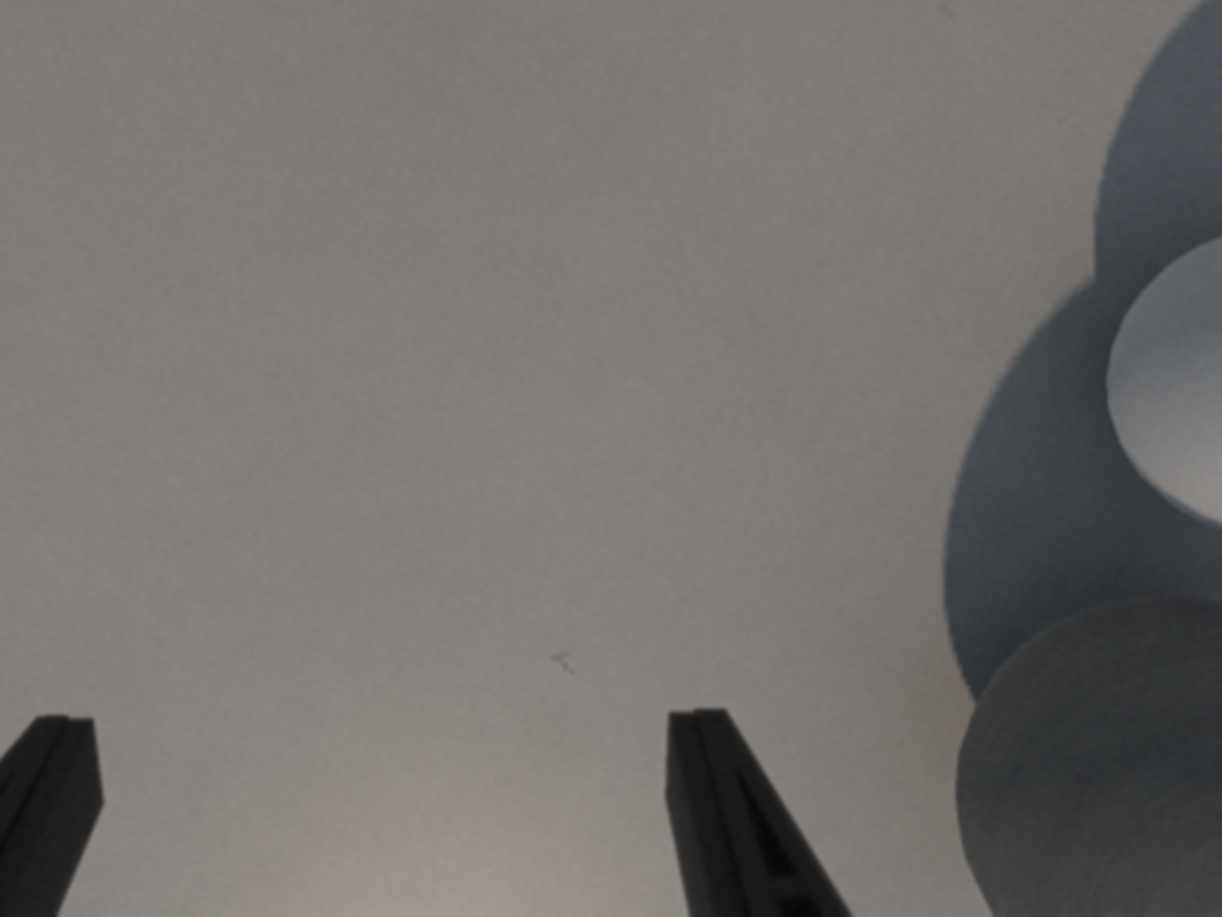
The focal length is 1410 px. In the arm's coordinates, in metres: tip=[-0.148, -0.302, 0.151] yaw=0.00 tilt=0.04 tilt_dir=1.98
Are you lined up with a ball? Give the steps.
Ball: at (1173, 771)
Going straight down, the gripper lands at: (429, 452)
Error right in the picture ≈ 0.089 m
Error up in the picture ≈ -0.023 m
Picture right, in the arm's axes = (cos(yaw), sin(yaw)) = (cos(0.00), sin(0.00)) = (1.000, 0.000)
Picture up, in the arm's axes = (-sin(yaw), cos(yaw)) = (0.000, 1.000)
Move = error right × picture right + error up × picture up = 0.089 × (1.000, 0.000) + (-0.023) × (0.000, 1.000) = (0.089, -0.023) m
New position = tip + move = (-0.148, -0.302) + (0.089, -0.023) = (-0.059, -0.325) m
Length of the move = √(0.089² + (-0.023)²) = 0.092 m
Lined up (within 0.02 m)? 0.092 ≥ 0.02, so no
